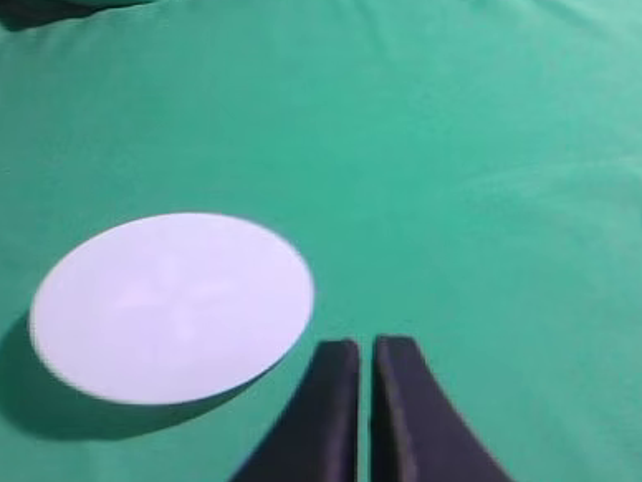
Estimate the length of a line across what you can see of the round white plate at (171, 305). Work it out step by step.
True size: about 11.7 cm
Edges: (30, 332), (313, 285)
Apparent size = sqrt((313 - 30)^2 + (332 - 285)^2) = 287 px
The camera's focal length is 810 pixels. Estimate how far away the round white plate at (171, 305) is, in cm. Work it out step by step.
Distance from the camera = focal length * true size / apparent size = 810 * 11.7 / 287 = 33.0 cm
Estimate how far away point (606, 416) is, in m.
0.285
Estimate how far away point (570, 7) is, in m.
0.577
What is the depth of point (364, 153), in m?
0.449
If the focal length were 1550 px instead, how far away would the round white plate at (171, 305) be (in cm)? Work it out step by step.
Distance from the camera = focal length * true size / apparent size = 1550 * 11.7 / 287 = 63.2 cm
